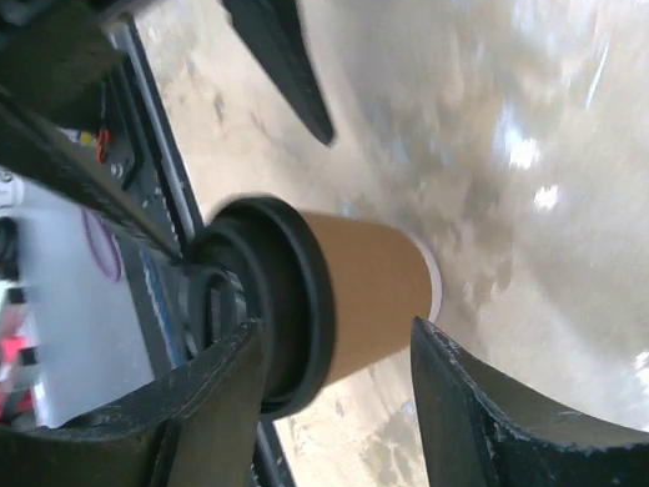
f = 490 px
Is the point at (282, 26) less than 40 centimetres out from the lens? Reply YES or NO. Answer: YES
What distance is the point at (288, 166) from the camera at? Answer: 32.0 centimetres
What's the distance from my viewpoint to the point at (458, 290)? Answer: 23.0 centimetres
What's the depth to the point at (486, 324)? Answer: 21.9 centimetres
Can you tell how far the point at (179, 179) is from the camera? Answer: 43.6 centimetres
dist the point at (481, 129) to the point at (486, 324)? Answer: 8.8 centimetres
